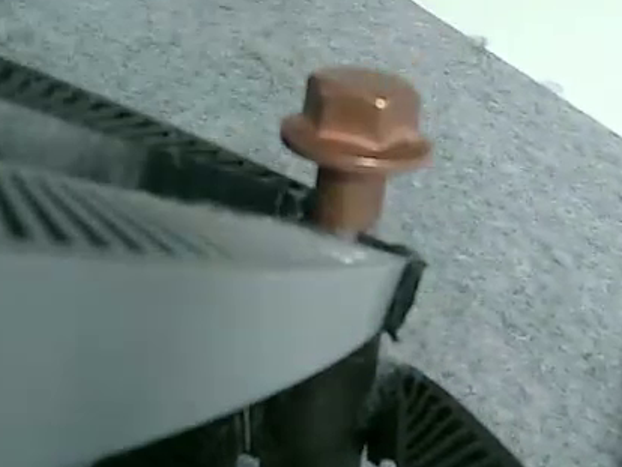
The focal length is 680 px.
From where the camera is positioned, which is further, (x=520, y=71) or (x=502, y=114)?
(x=520, y=71)

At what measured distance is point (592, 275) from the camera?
1.077 ft

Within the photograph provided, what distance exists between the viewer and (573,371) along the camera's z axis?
0.28 meters

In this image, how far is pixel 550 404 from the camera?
0.26 meters

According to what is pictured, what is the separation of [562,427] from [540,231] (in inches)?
4.65

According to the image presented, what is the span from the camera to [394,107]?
0.09 meters

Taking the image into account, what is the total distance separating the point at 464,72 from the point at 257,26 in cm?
14.1

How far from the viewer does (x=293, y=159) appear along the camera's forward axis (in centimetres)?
33.2

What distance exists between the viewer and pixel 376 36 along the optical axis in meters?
0.46

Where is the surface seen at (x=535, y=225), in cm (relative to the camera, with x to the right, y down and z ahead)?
(11.7, -0.4, 34.6)

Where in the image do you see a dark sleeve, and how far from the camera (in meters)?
(310, 436), 0.107 meters

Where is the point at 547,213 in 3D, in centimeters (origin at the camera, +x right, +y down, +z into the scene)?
(12.8, -1.1, 35.8)

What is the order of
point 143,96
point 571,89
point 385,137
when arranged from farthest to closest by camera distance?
point 571,89
point 143,96
point 385,137

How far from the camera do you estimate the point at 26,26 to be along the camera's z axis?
1.159 feet

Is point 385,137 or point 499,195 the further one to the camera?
point 499,195

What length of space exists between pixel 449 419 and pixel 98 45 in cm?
31.1

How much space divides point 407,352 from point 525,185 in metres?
0.16

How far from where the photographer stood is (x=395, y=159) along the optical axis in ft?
0.31
